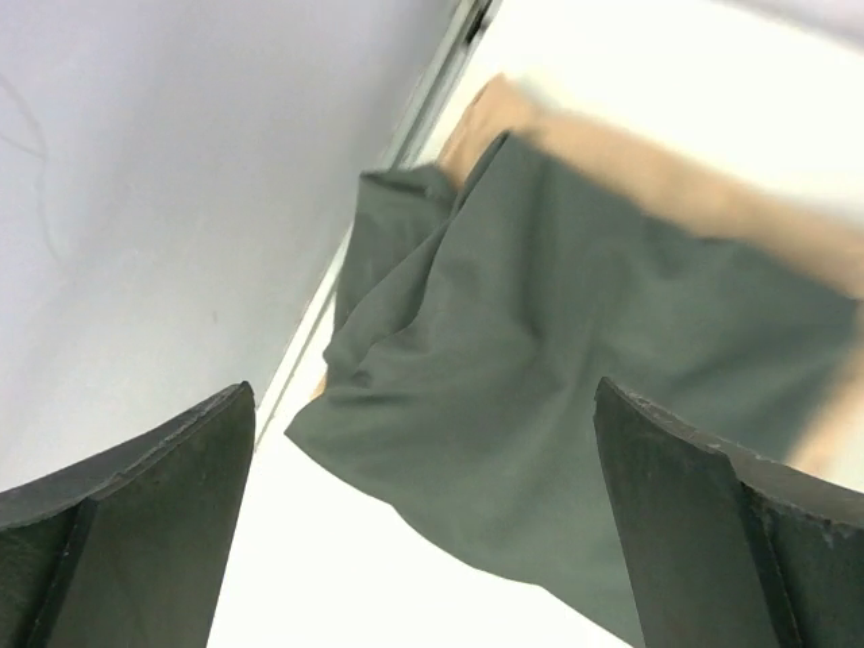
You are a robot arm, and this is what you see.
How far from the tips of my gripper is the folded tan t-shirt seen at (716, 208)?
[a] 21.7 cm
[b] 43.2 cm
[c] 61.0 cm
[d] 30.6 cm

a

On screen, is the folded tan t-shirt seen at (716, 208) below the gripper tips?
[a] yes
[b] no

b

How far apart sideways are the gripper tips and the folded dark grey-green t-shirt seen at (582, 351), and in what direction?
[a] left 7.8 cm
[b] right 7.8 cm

b

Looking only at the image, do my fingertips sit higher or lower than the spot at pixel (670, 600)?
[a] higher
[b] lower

a

